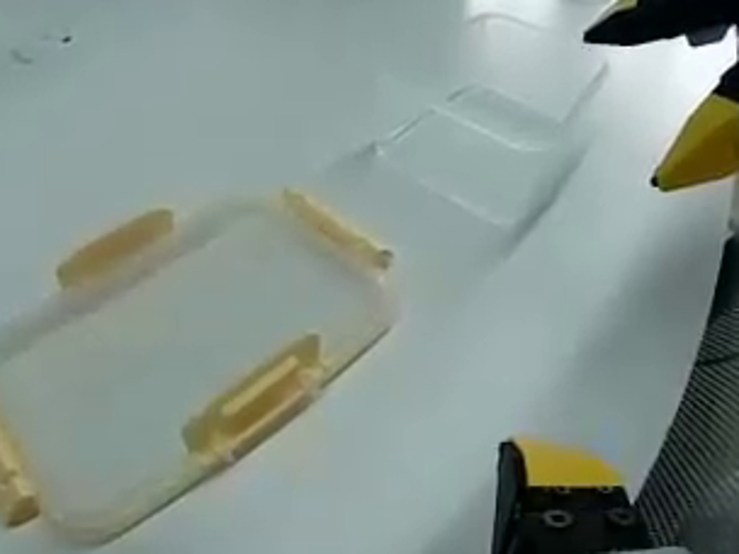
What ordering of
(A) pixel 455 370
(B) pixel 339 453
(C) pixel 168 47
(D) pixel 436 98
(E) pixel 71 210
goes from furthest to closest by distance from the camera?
(C) pixel 168 47 > (D) pixel 436 98 > (E) pixel 71 210 > (A) pixel 455 370 > (B) pixel 339 453

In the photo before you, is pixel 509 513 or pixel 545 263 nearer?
pixel 509 513

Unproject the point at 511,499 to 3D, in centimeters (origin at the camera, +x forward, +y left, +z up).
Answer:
(9.5, -3.1, -4.5)

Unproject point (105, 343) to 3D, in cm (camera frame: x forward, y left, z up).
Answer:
(20.2, 11.2, -3.2)

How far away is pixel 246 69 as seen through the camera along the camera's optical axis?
0.388 metres

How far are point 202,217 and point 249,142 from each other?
0.076 metres

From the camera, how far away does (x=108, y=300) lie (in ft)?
0.714

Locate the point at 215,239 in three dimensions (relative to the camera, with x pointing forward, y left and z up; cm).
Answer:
(25.3, 7.9, 1.9)

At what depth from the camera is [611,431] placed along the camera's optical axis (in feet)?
0.665

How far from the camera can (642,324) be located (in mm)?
244

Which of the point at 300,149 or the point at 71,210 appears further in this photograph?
the point at 300,149

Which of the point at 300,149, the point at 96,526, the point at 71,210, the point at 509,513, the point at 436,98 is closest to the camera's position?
the point at 509,513

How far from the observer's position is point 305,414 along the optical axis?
0.642 ft

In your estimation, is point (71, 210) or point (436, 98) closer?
point (71, 210)

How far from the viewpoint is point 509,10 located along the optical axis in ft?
1.830

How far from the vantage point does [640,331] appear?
241mm

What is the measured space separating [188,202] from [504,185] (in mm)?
189

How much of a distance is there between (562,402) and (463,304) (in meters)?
0.067

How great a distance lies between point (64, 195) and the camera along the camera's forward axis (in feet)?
0.864

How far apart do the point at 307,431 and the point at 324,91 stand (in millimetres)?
267

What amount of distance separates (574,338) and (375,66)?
0.281m

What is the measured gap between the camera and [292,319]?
225 mm

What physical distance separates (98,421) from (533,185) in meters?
0.273
